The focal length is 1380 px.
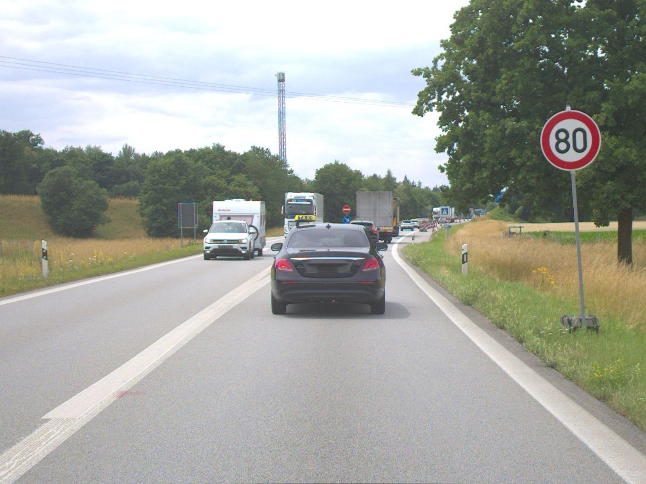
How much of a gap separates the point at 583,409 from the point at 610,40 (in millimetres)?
27901

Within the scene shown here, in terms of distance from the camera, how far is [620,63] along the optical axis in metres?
38.2

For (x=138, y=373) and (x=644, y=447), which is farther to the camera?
(x=138, y=373)

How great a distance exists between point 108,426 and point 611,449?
3624 millimetres

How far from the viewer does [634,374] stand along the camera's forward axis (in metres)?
12.5

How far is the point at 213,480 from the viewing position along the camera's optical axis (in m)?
7.99

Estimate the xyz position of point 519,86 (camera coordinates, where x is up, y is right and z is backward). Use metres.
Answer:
(4.25, 5.42, -38.08)

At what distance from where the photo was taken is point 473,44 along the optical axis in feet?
137

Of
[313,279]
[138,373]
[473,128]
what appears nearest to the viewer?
[138,373]

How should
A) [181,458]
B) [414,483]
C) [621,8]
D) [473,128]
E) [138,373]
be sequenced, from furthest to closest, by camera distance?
1. [473,128]
2. [621,8]
3. [138,373]
4. [181,458]
5. [414,483]

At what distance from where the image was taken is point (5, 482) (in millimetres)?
8007

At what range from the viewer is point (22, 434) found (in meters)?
9.75

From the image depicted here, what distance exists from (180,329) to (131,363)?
4.58 m

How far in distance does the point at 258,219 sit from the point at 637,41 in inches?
841

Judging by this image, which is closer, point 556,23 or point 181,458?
point 181,458

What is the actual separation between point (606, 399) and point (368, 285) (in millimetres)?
8543

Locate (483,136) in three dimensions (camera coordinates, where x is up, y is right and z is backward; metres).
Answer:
(3.05, 4.67, -40.22)

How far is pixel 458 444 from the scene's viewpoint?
9.45m

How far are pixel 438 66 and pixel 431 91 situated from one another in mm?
779

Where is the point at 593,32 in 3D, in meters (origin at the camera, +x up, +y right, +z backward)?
(5.65, 7.31, -37.30)

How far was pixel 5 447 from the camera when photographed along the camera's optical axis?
9182mm

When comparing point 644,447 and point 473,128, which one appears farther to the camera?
point 473,128

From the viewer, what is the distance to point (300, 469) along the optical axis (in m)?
8.49
